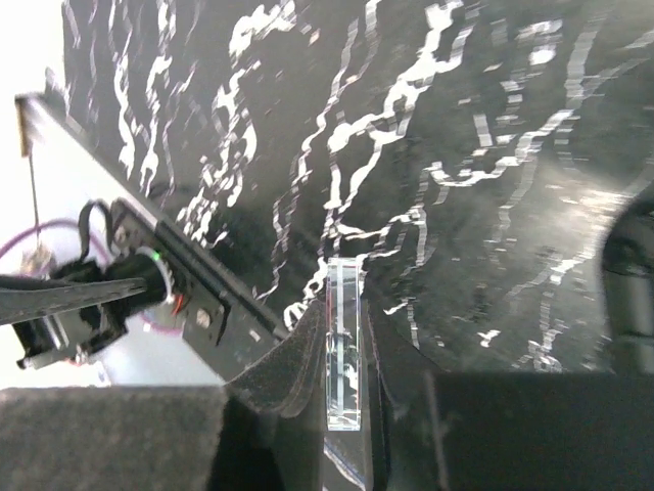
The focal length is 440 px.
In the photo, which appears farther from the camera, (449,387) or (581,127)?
(581,127)

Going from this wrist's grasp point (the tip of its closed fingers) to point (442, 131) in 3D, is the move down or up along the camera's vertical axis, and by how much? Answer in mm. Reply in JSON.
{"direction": "up", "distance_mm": 85}

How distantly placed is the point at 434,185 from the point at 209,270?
276 mm

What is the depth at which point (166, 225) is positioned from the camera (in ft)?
1.553

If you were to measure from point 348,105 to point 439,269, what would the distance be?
0.119 m

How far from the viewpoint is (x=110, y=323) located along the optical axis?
0.419m

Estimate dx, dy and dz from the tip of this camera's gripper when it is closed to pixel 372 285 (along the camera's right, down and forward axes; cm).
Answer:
(2.7, 0.9, 17.2)

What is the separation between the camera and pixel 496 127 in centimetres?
22.9

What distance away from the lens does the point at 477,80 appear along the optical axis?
0.226 m

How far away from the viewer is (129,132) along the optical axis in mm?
456

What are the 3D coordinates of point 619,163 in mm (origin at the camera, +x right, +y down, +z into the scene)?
(137, -38, 198)

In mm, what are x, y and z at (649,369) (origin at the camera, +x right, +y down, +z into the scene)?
(153, 59, 199)

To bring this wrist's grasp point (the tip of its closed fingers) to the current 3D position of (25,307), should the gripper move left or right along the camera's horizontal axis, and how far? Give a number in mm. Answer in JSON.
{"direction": "left", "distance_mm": 127}

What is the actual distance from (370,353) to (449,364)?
0.228 m

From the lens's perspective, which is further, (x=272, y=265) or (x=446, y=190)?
(x=272, y=265)

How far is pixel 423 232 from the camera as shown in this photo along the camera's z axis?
27.8 cm

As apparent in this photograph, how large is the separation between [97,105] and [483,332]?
44.5cm

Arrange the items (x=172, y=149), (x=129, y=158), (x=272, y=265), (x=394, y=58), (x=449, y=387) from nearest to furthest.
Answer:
1. (x=449, y=387)
2. (x=394, y=58)
3. (x=272, y=265)
4. (x=172, y=149)
5. (x=129, y=158)

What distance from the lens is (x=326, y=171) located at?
12.25 inches

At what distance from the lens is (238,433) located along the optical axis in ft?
0.107

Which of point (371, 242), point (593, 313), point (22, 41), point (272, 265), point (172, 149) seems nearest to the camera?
point (593, 313)

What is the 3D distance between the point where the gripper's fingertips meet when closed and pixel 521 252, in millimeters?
140

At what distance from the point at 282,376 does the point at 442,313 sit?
0.227 metres

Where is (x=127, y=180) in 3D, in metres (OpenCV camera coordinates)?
(-0.216, -0.070, 0.492)

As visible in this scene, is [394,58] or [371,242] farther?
[371,242]

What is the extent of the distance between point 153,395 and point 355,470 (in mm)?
426

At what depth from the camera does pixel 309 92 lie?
0.297 metres
